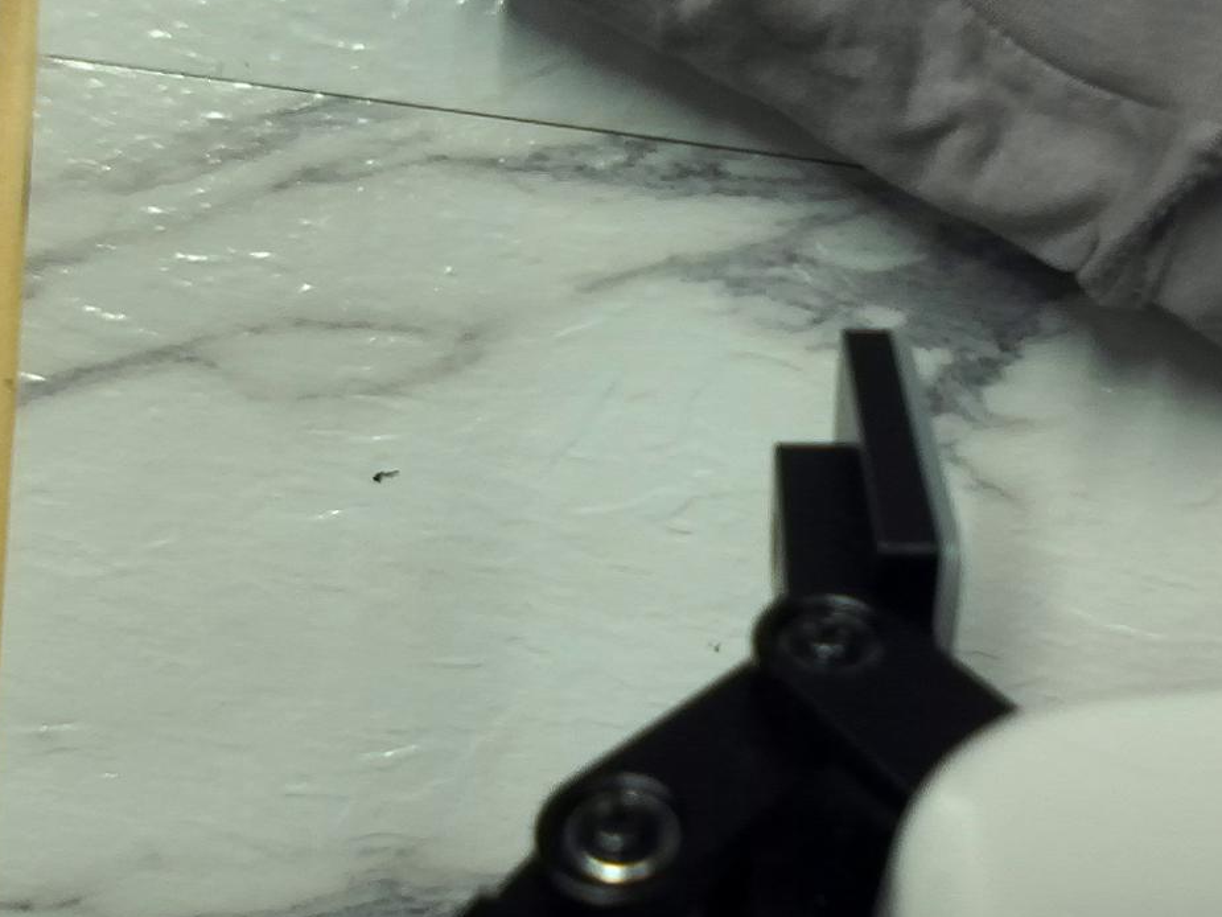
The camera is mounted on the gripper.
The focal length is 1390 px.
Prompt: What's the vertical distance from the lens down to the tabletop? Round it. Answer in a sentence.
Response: It's 24 centimeters up.

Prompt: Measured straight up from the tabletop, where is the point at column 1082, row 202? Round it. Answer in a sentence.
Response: Its height is 3 centimeters.

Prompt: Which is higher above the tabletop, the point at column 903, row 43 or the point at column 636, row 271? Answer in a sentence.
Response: It's the point at column 903, row 43.

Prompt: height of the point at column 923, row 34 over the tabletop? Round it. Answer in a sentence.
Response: It's 3 centimeters up.

